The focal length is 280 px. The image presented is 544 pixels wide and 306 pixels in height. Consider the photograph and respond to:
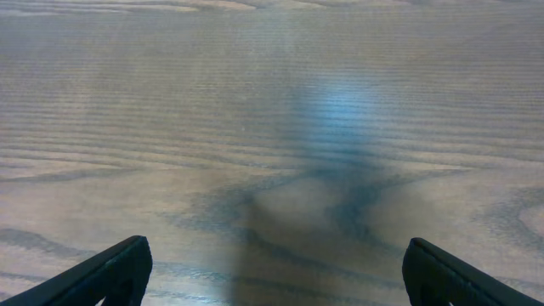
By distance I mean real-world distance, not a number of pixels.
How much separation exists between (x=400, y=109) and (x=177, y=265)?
207mm

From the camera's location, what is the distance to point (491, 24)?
25.9 centimetres

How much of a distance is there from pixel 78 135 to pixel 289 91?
0.183 meters

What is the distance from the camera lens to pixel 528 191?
7.59 inches

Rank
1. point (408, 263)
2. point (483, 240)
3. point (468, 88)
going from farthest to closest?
point (468, 88)
point (483, 240)
point (408, 263)

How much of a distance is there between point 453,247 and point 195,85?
23.5 centimetres

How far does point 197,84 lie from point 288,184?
12.4 centimetres

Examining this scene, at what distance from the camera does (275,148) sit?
0.217 meters

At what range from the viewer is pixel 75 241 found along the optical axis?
19.5 cm

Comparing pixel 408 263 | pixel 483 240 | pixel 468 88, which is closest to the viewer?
pixel 408 263

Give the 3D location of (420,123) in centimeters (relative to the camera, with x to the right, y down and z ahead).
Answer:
(11.7, -2.4, 21.9)

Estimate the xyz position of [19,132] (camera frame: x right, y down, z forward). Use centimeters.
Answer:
(-22.1, -1.9, 23.7)

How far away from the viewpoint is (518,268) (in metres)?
0.174

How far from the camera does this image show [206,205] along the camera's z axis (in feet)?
0.659

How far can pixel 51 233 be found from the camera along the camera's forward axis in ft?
0.650

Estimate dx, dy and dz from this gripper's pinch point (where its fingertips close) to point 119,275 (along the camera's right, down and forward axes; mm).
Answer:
(-44, 2, -16)

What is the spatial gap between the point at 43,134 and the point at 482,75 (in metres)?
0.381

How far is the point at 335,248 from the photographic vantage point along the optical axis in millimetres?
184

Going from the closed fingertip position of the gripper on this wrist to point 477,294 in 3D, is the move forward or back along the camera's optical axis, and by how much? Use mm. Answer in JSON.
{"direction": "back", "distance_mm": 34}

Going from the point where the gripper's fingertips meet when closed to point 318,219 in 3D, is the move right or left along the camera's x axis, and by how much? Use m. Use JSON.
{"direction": "right", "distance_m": 0.032}

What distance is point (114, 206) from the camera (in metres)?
0.204

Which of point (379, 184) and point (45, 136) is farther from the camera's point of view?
point (45, 136)

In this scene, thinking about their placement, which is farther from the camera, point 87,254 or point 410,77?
point 410,77

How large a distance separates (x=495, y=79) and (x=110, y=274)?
29.9 cm

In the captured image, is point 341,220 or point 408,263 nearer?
point 408,263

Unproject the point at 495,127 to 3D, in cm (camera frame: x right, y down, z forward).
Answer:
(17.4, -2.0, 21.5)

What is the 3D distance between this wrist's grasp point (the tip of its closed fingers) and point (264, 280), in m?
0.096
